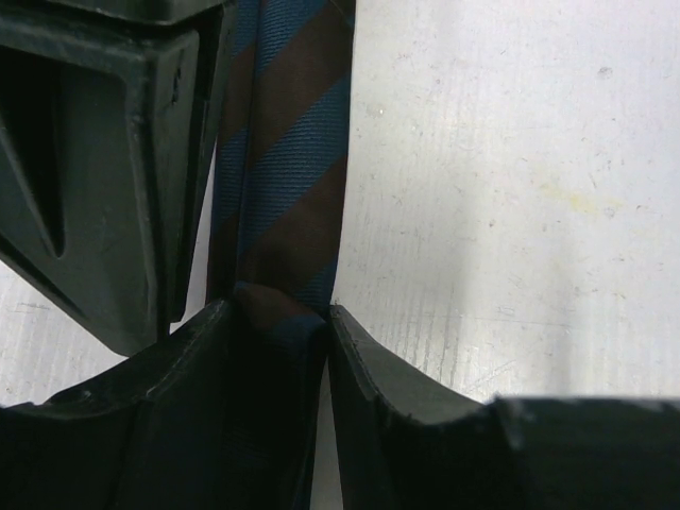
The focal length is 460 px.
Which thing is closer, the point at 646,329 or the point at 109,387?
the point at 109,387

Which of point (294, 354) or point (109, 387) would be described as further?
point (294, 354)

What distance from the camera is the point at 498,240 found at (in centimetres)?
16.5

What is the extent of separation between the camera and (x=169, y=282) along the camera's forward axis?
0.308 feet

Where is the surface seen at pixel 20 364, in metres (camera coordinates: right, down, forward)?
(-0.105, 0.036, 0.140)

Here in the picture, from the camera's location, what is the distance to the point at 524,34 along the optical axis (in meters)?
0.180

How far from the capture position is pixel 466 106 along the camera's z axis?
172mm

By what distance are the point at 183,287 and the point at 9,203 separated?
45mm

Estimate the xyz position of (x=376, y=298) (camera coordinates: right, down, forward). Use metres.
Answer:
(0.012, 0.015, 0.157)

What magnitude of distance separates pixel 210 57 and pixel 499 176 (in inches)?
4.55

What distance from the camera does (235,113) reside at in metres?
0.156

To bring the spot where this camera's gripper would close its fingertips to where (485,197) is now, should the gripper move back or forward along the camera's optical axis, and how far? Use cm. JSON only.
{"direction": "forward", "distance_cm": 1.9}

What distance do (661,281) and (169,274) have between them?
0.164 metres

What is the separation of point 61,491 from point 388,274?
122 mm

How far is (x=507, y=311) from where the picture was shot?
16.0cm

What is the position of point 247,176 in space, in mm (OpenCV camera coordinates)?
(-32, -26, 153)

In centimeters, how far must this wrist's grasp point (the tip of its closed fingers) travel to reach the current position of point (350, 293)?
2.5

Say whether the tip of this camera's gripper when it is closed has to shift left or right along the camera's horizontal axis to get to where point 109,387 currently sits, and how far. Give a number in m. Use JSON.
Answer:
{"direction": "left", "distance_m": 0.019}

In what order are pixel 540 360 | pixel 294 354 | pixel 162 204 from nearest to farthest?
pixel 162 204
pixel 294 354
pixel 540 360

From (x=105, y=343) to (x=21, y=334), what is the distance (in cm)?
6.6

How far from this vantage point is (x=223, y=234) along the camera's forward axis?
15.2 cm

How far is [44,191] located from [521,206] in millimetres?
147

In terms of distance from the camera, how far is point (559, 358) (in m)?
0.159

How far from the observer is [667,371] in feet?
0.533

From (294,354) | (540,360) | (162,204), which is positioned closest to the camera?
(162,204)

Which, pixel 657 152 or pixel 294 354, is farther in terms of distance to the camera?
pixel 657 152

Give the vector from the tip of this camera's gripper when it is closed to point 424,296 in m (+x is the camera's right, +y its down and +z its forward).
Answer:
(0.048, -0.005, 0.011)
